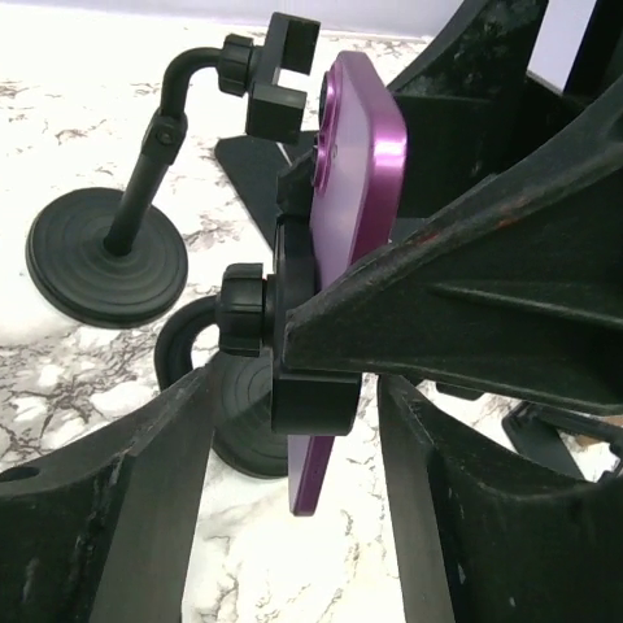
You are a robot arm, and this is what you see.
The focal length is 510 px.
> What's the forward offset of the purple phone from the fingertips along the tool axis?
Around 12 millimetres
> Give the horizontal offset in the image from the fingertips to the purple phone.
15 millimetres to the right
